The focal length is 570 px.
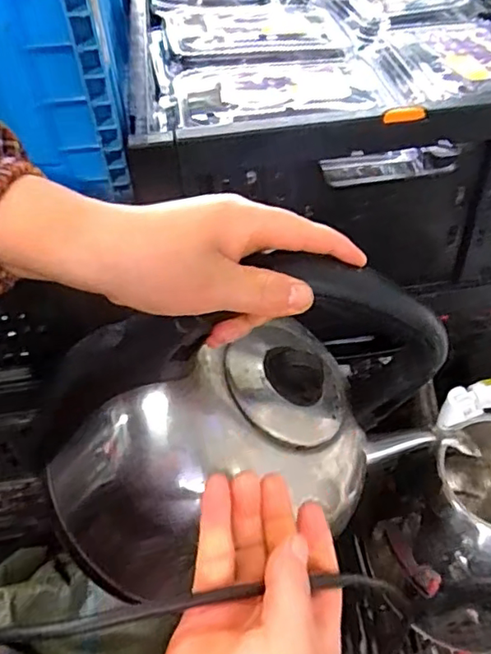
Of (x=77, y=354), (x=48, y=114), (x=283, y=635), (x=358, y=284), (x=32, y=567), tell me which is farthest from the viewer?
(x=32, y=567)

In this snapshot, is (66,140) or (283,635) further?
(66,140)

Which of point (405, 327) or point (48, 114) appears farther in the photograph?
point (48, 114)

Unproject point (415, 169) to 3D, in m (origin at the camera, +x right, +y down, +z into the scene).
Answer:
(0.138, -0.127, 0.452)

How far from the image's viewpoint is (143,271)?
0.28 meters

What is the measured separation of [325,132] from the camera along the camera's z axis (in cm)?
40.9

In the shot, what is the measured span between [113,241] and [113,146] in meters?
0.18

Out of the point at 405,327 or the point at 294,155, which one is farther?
the point at 294,155

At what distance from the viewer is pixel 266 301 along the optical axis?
29.7 centimetres

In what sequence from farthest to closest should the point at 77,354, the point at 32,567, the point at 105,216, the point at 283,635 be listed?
the point at 32,567
the point at 77,354
the point at 105,216
the point at 283,635

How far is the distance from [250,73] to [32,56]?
22.2 cm

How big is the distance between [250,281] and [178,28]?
1.465 ft

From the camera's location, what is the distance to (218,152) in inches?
16.42

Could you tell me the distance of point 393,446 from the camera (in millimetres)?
499

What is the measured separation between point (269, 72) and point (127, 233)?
0.34m

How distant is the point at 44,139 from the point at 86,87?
52 millimetres

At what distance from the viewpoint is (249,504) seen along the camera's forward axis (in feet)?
0.94

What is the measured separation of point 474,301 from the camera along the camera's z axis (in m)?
0.57

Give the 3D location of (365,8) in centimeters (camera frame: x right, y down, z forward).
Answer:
(15.2, -40.0, 71.2)

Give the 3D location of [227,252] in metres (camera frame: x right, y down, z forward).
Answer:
(-0.009, -0.038, 0.296)

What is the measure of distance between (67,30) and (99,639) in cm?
71.6

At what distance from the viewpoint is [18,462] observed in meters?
0.74

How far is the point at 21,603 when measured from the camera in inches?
28.47
